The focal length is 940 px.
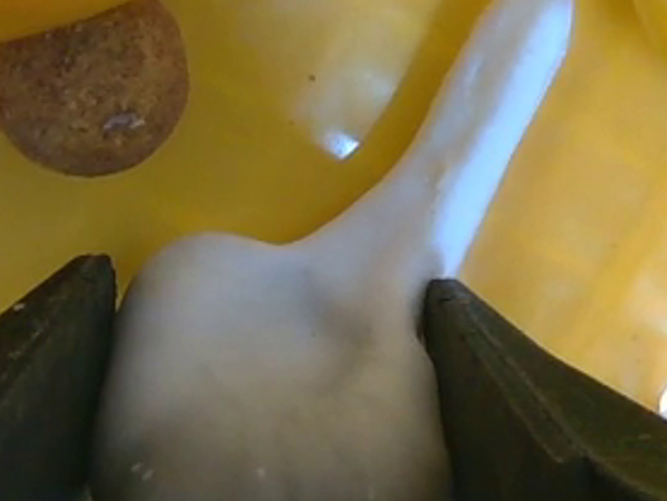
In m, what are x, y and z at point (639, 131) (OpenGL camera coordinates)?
(0.054, 0.021, -0.169)

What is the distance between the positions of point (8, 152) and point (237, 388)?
0.169ft

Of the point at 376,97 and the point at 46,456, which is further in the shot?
the point at 376,97

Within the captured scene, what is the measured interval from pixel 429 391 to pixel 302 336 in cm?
1.8

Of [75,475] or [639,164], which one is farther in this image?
[639,164]

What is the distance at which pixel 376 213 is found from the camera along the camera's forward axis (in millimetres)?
144

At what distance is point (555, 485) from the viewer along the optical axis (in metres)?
0.08

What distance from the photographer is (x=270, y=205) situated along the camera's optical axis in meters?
0.15

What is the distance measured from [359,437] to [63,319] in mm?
40

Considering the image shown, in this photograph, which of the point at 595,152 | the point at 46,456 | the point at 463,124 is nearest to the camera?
the point at 46,456

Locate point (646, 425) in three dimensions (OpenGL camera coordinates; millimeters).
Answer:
(29, -16, -91)

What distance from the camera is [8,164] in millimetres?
139

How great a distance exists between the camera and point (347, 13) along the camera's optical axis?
146mm

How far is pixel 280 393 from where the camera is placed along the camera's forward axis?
0.401 feet

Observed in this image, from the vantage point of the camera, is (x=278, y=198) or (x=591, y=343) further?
(x=591, y=343)

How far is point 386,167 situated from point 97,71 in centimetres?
5.6

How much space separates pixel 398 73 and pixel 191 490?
74 mm

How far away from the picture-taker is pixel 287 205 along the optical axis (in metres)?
0.15

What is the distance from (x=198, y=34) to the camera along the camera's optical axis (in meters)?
0.14

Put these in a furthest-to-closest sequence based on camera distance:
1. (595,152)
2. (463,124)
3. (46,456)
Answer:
1. (595,152)
2. (463,124)
3. (46,456)

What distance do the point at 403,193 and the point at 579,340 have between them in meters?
0.06

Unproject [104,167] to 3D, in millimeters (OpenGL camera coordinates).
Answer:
(-31, 11, -127)

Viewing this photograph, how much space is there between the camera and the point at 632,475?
0.07m
